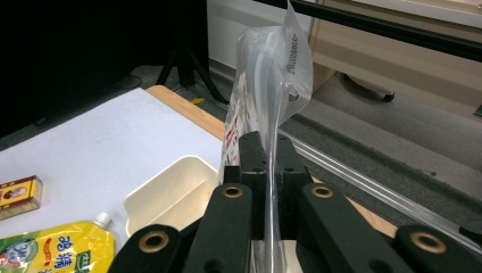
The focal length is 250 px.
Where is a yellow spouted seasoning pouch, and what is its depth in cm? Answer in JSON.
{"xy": [71, 247], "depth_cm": 36.4}
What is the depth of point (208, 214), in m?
0.062
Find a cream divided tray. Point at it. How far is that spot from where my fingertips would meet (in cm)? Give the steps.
Where the fingertips would meet: at (259, 155), depth ≈ 11.2 cm
Cream divided tray: at (148, 201), depth ≈ 37.0 cm
Ahead = object depth − fingertip depth = 37.0 − 11.2 = 25.8 cm
Right of the fingertips ≈ -14.7 cm
Down from the fingertips ≈ 8.9 cm
Straight-line distance = √(ahead² + right² + down²) = √(25.8² + (-14.7)² + 8.9²) = 31.0 cm
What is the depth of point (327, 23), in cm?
122.4
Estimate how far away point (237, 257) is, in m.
0.049
